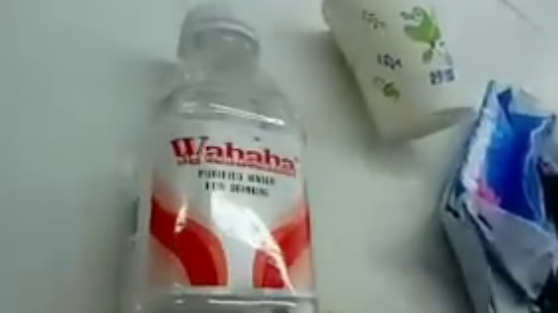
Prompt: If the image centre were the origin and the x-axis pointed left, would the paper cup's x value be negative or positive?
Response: negative

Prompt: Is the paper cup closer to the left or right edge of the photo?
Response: right

